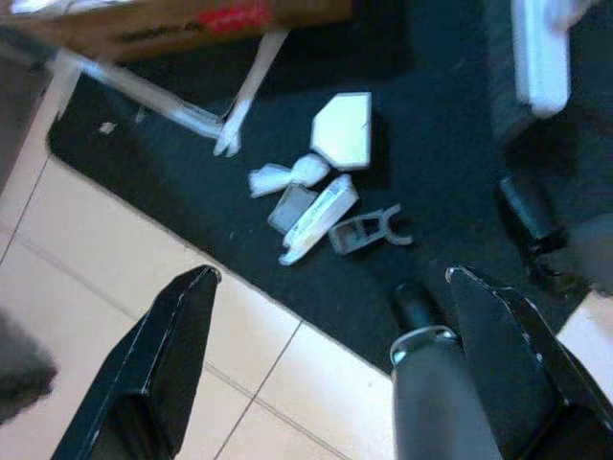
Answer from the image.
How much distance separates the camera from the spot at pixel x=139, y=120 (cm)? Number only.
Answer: 69.4
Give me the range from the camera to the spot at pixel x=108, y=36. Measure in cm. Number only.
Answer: 57.5
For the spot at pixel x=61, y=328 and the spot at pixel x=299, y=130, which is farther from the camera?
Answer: spot at pixel x=61, y=328
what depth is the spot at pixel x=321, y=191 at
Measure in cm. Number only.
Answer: 63.4
